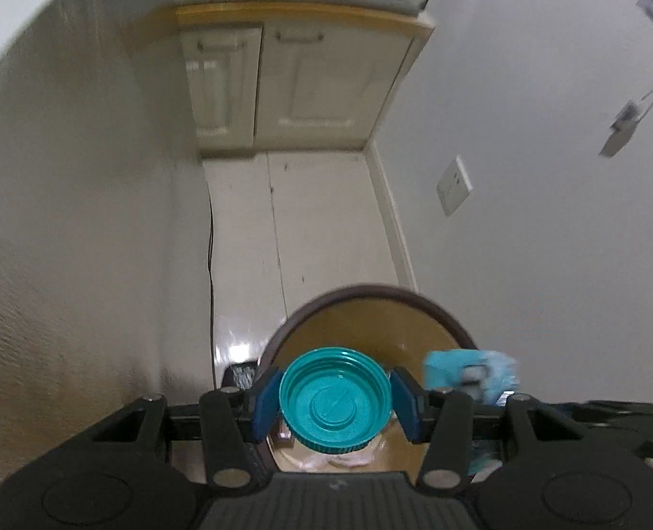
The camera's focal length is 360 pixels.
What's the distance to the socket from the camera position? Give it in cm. 67.0 cm
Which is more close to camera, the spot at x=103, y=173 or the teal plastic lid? The teal plastic lid
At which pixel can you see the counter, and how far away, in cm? x=76, y=231, 20.7 cm
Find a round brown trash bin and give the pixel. x=366, y=321
